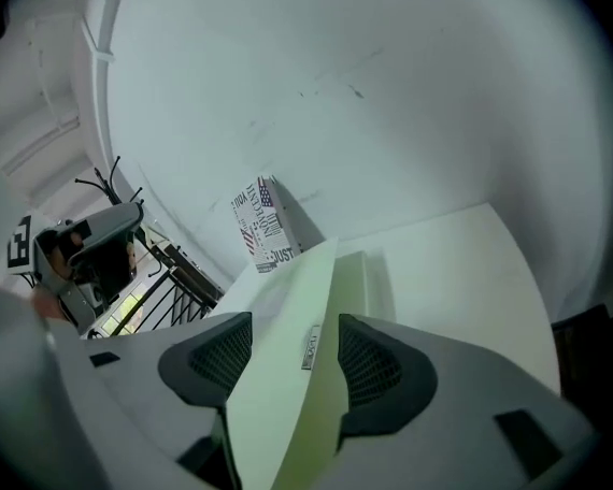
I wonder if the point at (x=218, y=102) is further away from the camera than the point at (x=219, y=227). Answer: no
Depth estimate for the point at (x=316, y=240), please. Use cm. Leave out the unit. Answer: 43.6
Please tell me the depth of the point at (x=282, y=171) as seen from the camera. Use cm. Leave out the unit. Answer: 33.8
